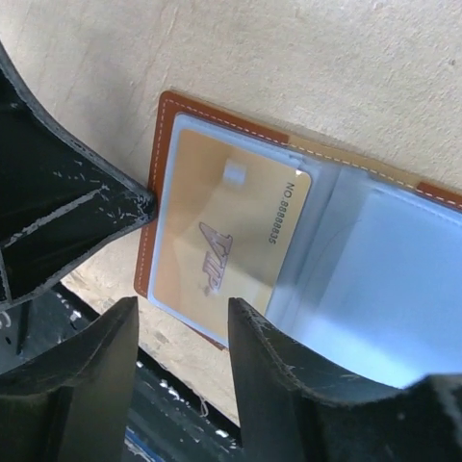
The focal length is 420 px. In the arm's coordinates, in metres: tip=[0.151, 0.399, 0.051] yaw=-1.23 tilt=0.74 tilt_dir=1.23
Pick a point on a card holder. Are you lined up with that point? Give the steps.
Card holder: pixel (429, 284)
Spot straight below the gripper: (228, 276)
Gap right in the image ~ 0.071 m
Gap up in the image ~ 0.018 m
Image right, in the arm's axes = (cos(yaw), sin(yaw)) = (cos(-1.23), sin(-1.23)) = (0.334, -0.942)
Image up, in the arm's axes = (-sin(yaw), cos(yaw)) = (0.942, 0.334)
Move = gap right * image right + gap up * image up = 0.071 * (0.334, -0.942) + 0.018 * (0.942, 0.334) = (0.041, -0.061) m
Goal = tip + move = (0.151, 0.399) + (0.041, -0.061) = (0.192, 0.338) m
Length of the move = sqrt(0.041**2 + (-0.061)**2) = 0.073 m
Lined up (within 0.02 m)? 0.073 >= 0.02, so no
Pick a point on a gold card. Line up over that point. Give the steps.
Gold card: pixel (237, 192)
Spot straight below the gripper: (228, 276)
Gap right in the image ~ 0.003 m
Gap up in the image ~ 0.036 m
Image right, in the arm's axes = (cos(yaw), sin(yaw)) = (cos(-1.23), sin(-1.23)) = (0.334, -0.942)
Image up, in the arm's axes = (-sin(yaw), cos(yaw)) = (0.942, 0.334)
Move = gap right * image right + gap up * image up = 0.003 * (0.334, -0.942) + 0.036 * (0.942, 0.334) = (0.035, 0.009) m
Goal = tip + move = (0.151, 0.399) + (0.035, 0.009) = (0.186, 0.408) m
Length of the move = sqrt(0.035**2 + 0.009**2) = 0.036 m
Already lined up (within 0.02 m)? 0.036 >= 0.02, so no
